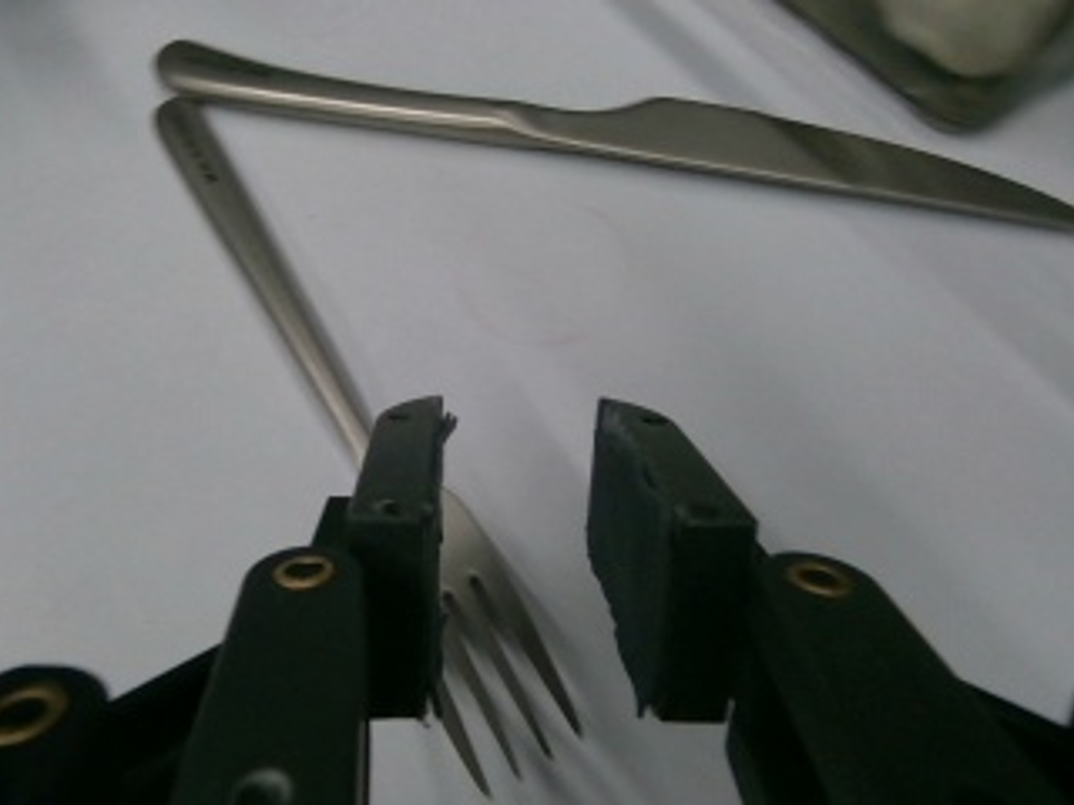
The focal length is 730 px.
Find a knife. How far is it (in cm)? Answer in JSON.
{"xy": [686, 135], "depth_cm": 17.0}
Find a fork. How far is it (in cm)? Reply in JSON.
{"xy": [484, 608], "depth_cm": 13.7}
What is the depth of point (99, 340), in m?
0.177
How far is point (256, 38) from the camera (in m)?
0.212
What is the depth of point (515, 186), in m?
0.176
